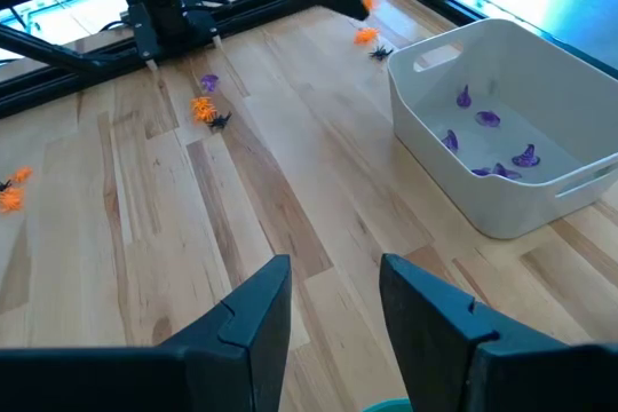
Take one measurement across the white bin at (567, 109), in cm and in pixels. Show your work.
Real size ~ 20.3 cm
Opposite edges: (445, 33), (598, 197)
Size in the image = sqrt((598 - 445)**2 + (197 - 33)**2) = 224 px
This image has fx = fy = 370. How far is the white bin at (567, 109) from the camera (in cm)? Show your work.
Depth = focal length * real size / size in the image = 370 * 20.3 / 224 = 33.5 cm
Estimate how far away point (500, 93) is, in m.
0.402
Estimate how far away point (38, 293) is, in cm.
34.8
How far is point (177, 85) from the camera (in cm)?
53.0
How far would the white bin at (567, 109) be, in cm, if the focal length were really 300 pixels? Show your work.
Depth = focal length * real size / size in the image = 300 * 20.3 / 224 = 27.2 cm
